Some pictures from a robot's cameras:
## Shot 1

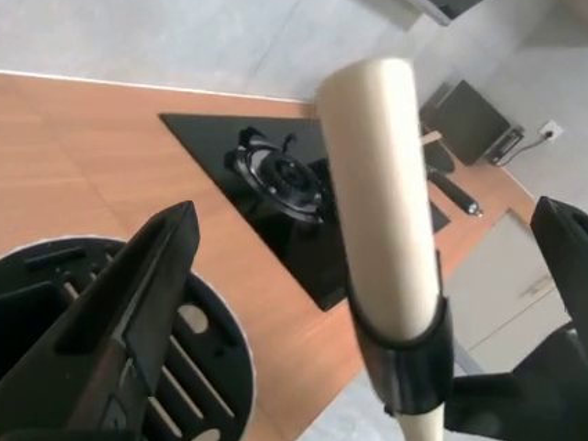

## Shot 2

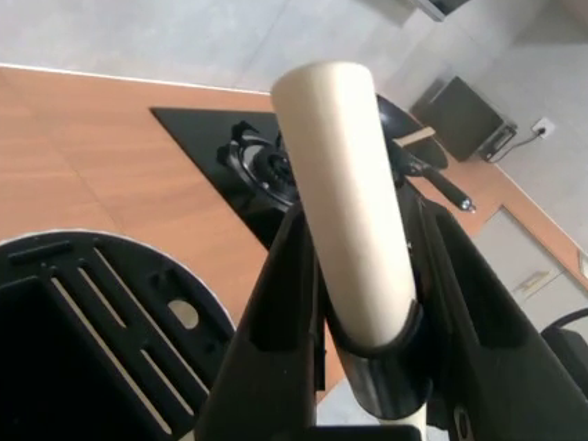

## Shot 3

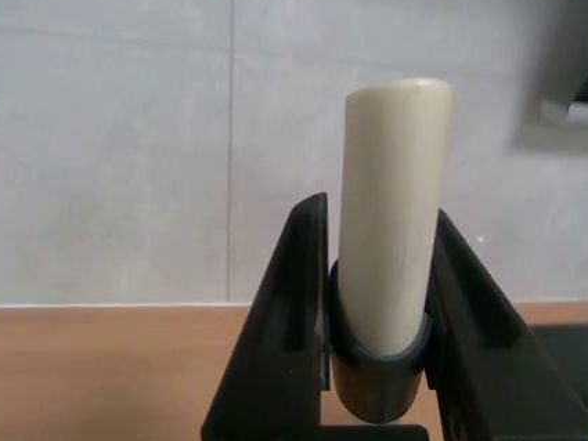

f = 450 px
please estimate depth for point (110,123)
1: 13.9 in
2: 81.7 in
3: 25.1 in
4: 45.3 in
3
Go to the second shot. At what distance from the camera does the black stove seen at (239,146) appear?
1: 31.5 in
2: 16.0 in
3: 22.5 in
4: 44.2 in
1
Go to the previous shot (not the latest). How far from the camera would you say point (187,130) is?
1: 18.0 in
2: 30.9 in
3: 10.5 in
2
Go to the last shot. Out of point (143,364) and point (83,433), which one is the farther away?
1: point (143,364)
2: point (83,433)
1
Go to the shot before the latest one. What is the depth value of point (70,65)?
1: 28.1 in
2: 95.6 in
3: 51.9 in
1
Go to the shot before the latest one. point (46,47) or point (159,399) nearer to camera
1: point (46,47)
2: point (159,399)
2
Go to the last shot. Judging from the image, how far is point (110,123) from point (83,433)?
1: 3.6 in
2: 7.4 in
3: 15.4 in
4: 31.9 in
3
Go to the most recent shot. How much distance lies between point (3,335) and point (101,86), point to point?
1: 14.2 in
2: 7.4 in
1
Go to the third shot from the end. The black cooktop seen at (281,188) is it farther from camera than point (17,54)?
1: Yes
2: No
1
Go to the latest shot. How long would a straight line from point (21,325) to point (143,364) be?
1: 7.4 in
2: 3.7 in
1
